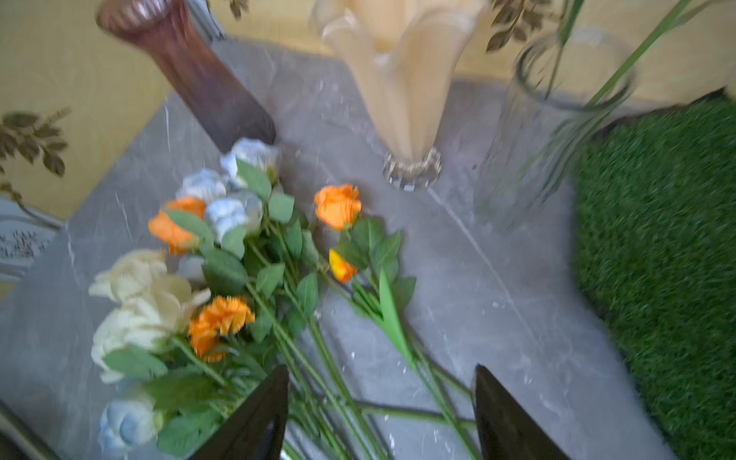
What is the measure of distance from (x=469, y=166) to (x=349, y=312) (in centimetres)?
26.7

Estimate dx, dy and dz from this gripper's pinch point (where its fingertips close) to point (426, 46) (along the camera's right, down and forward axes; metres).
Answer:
(0.036, -0.178, 0.096)

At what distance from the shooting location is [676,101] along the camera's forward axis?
0.391 m

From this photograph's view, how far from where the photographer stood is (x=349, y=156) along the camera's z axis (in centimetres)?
43.7

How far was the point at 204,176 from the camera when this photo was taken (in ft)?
1.242

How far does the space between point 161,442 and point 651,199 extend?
0.621m

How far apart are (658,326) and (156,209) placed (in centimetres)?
71.5

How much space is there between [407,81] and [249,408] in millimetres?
219

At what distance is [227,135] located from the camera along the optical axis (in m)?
0.413

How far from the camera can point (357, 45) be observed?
0.194 meters

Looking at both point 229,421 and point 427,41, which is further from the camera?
point 427,41

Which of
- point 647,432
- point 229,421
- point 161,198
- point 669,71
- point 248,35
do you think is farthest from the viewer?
point 248,35

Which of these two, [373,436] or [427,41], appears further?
[373,436]

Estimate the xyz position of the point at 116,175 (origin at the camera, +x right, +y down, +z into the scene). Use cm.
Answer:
(-50.8, -10.2, 50.4)

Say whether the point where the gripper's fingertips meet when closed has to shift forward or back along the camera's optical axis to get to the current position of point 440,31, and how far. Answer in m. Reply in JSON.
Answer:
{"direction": "forward", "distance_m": 0.088}

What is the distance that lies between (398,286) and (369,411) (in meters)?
0.138

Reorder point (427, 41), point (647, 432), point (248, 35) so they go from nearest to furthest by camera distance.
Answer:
point (427, 41) < point (647, 432) < point (248, 35)

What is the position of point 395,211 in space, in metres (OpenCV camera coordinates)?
(0.030, -0.027, 0.386)

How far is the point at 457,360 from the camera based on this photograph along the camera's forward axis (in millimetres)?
302

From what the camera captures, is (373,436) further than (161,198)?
No

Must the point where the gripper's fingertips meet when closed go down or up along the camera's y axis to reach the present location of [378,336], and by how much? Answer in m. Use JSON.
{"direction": "down", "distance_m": 0.073}

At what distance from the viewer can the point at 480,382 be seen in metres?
0.088

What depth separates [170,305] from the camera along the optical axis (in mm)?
268

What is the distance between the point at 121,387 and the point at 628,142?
0.730m

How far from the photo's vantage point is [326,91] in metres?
0.506

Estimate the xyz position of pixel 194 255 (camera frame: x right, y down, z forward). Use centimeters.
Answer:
(-23.8, 2.9, 33.9)

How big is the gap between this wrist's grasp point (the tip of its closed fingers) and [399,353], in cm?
23.8
